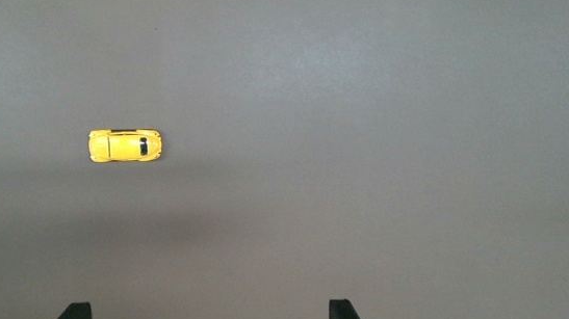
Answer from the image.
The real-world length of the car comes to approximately 10.4 centimetres.
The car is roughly 4.4 centimetres across.
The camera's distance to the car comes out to 56.7 centimetres.
